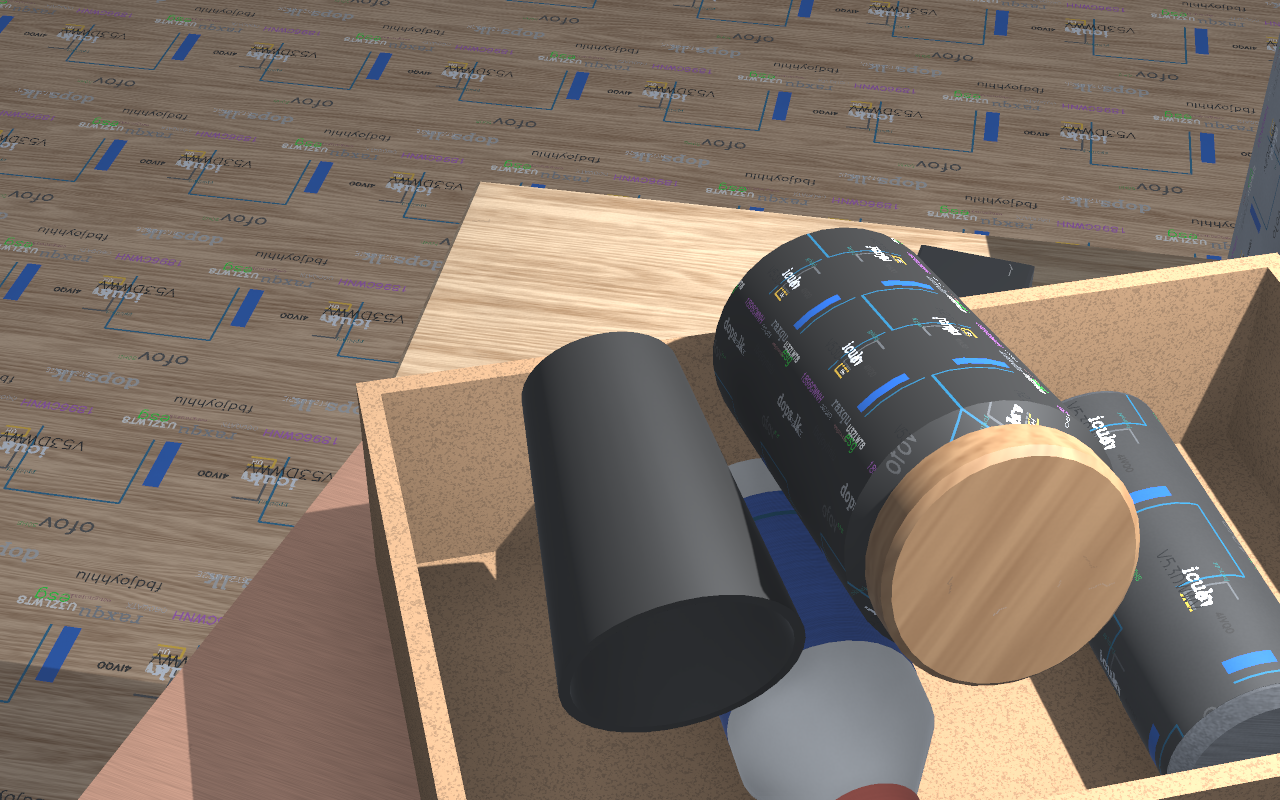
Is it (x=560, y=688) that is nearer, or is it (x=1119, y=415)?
(x=560, y=688)

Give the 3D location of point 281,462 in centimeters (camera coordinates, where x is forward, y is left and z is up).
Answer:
(169.9, 29.9, -5.2)

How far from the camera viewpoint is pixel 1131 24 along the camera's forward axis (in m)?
2.265

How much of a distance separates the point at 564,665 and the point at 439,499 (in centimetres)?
13.7

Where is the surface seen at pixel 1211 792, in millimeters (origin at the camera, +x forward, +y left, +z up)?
(492, -138, -95)

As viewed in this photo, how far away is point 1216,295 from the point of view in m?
0.658

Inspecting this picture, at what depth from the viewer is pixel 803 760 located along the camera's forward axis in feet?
1.761

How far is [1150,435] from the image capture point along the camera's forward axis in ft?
2.045

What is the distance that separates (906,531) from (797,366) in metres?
0.080

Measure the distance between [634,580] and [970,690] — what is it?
15.2 centimetres

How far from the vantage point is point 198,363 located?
1799 millimetres

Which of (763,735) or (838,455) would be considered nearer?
(838,455)

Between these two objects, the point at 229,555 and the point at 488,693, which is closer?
the point at 488,693

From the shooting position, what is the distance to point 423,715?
0.508 m

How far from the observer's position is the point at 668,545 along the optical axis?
0.510 m

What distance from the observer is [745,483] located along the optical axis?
599 millimetres

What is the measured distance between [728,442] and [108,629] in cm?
101.4
